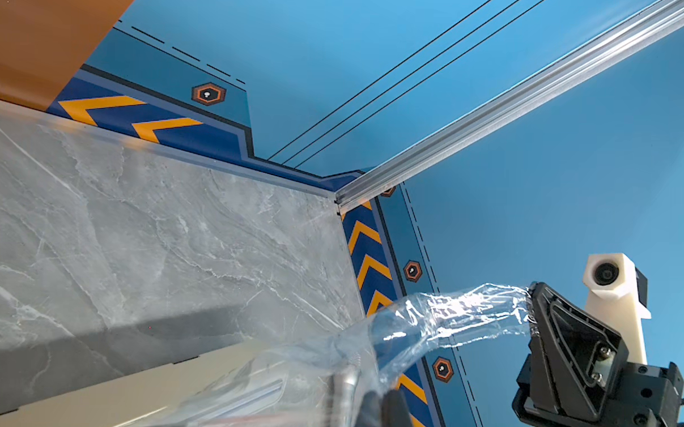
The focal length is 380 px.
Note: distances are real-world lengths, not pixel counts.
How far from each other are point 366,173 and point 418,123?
193mm

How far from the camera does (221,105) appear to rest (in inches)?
22.62

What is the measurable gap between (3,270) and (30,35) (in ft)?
0.72

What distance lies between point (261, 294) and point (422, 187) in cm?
41.6

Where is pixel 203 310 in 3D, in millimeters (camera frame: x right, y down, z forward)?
(-181, 121, 543)

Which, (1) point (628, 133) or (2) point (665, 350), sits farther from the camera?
(1) point (628, 133)

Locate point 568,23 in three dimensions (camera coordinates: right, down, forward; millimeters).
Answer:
(375, -295, 576)

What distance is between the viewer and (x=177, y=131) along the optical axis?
0.60 metres

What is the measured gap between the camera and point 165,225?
0.55 meters

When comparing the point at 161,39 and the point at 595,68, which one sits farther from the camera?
the point at 595,68

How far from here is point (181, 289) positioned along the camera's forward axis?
0.53m

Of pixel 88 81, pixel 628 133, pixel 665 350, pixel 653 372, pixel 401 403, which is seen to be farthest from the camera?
pixel 628 133

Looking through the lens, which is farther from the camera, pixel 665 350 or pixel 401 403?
pixel 665 350

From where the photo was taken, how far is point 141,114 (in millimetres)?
556

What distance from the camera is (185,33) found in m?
0.45

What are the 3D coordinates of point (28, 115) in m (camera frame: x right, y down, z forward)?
(-0.351, -0.105, 0.471)

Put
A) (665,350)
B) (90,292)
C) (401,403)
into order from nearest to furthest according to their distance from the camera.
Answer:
(401,403) → (90,292) → (665,350)

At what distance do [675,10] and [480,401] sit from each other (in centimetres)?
73.1

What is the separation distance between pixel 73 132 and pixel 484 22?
563mm

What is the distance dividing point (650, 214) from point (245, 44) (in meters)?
0.66

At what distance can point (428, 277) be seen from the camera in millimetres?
811

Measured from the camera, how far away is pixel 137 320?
476 millimetres

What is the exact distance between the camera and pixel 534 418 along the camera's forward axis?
0.27 meters
